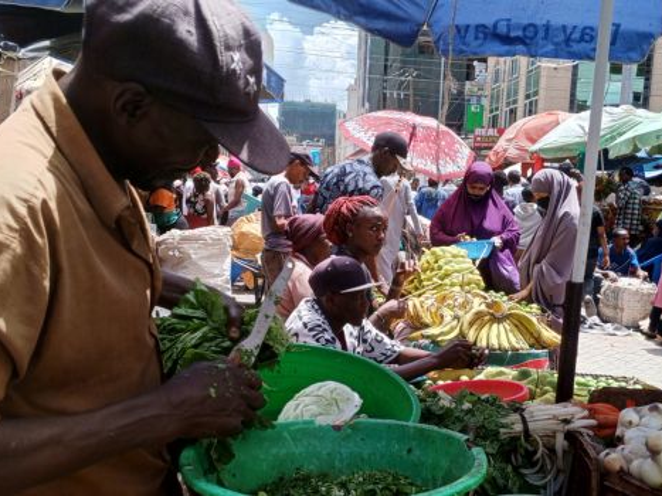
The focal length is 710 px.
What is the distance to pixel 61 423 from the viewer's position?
110 centimetres

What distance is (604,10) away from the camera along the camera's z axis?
106 inches

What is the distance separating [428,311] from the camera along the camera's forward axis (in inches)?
201

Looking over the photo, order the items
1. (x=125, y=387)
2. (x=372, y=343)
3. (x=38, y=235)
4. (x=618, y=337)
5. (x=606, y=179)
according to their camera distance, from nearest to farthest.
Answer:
1. (x=38, y=235)
2. (x=125, y=387)
3. (x=372, y=343)
4. (x=618, y=337)
5. (x=606, y=179)

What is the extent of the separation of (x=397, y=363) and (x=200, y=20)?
2973 mm

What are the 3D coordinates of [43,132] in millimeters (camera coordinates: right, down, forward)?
(-480, -193, 1178)

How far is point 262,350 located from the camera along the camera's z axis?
172 cm

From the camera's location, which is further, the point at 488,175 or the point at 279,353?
the point at 488,175

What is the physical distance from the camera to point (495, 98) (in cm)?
6076

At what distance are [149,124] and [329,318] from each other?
2486 millimetres

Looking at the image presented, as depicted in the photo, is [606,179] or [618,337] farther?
[606,179]

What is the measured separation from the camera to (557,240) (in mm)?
6385

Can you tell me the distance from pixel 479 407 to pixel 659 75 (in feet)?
127

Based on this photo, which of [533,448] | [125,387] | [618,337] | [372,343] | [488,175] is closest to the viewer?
[125,387]

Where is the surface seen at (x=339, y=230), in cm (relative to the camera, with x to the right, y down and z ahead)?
(6, -12, 474)

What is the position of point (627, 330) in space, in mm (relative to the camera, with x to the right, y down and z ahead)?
(4230, 1185, 10099)

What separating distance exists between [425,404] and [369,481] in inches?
40.0

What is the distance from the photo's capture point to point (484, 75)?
47219 mm

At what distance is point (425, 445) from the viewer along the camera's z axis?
69.6 inches

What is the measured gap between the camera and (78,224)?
1.12 m

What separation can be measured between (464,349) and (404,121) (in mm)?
8886

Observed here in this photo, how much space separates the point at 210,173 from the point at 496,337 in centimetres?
1044

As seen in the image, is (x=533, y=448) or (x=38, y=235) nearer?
(x=38, y=235)
